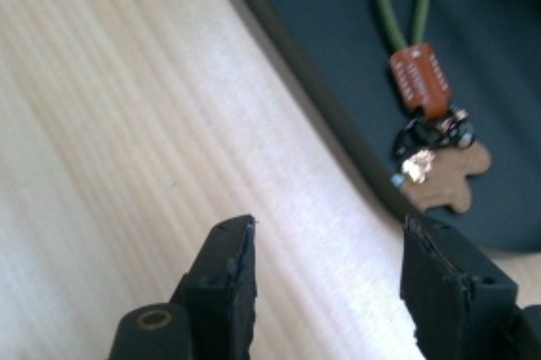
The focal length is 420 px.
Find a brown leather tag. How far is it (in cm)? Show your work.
Position in the image: (425, 90)
Edges: (405, 49), (437, 116)
Size in the image = √((437 - 405)² + (116 - 49)²) = 74 px
Physical size ≈ 4.0 cm
Depth = focal length · physical size / size in the image = 420 · 4.0 / 74 = 22.7 cm
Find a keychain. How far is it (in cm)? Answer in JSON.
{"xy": [439, 155], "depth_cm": 22.0}
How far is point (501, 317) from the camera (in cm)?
7.1
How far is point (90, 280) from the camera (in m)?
0.201
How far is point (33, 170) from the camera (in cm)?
21.0
